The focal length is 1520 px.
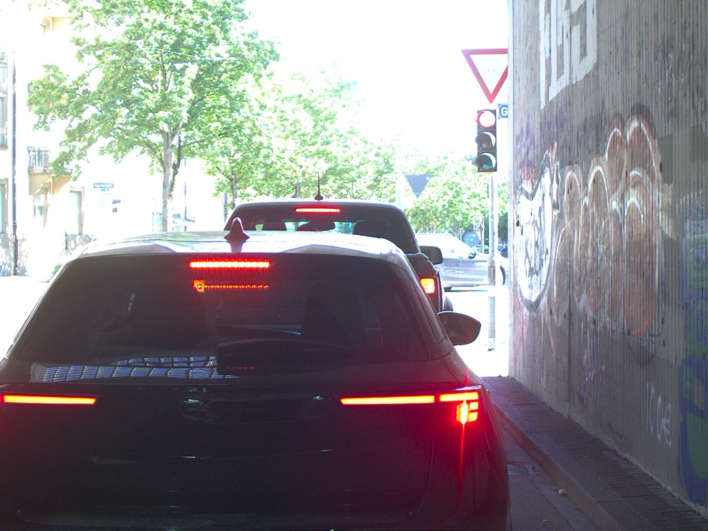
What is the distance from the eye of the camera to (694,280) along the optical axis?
26.5 ft

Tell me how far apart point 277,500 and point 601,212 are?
7.07 metres

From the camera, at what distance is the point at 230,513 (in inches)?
169

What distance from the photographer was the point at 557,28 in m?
13.1

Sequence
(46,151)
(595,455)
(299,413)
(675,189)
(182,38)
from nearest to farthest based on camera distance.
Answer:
1. (299,413)
2. (675,189)
3. (595,455)
4. (182,38)
5. (46,151)

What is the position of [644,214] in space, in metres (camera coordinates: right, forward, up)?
(1.82, 9.45, 0.32)

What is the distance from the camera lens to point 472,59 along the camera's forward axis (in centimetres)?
1928

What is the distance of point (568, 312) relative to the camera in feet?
41.3

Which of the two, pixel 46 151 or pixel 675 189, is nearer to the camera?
pixel 675 189

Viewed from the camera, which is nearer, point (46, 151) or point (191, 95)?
point (191, 95)

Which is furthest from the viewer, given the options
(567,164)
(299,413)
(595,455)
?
(567,164)

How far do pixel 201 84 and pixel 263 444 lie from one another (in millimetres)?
50798

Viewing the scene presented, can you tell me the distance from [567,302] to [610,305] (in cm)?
202

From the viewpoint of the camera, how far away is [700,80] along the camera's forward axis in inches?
310

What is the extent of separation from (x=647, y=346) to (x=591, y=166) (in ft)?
7.36

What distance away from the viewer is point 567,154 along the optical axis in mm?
12725

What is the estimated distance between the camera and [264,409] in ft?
14.1

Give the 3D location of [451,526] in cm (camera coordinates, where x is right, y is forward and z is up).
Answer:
(28, 428, -73)

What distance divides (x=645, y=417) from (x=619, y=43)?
257 centimetres

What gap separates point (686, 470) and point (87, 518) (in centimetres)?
476

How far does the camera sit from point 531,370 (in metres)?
15.3

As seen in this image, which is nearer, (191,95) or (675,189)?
(675,189)

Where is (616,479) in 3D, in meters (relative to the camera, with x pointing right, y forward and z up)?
(1.58, 9.11, -1.28)
